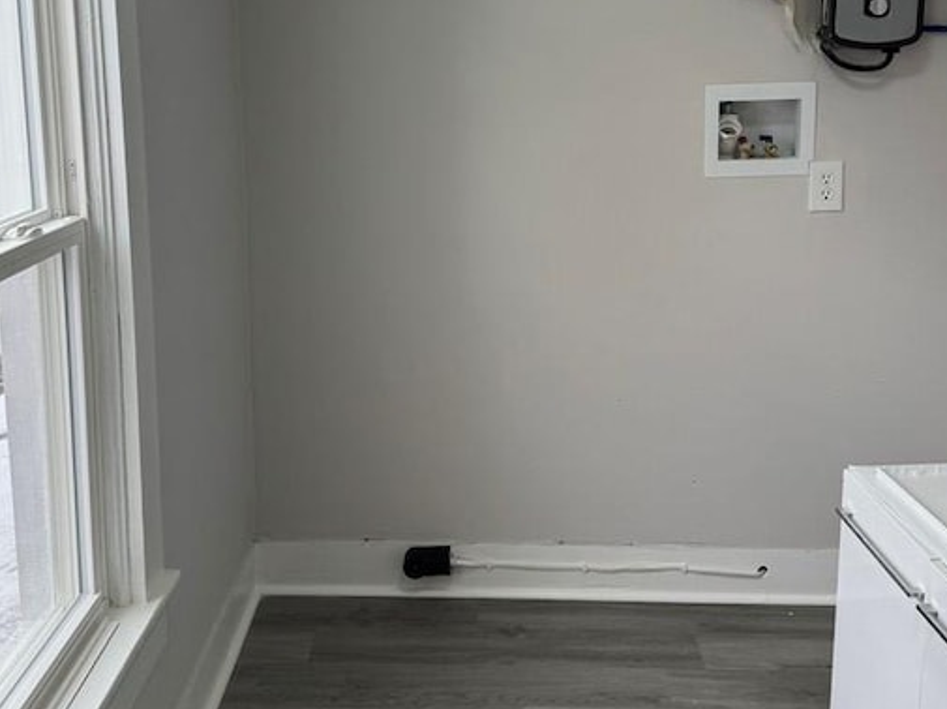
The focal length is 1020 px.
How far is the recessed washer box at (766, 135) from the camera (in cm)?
269.5
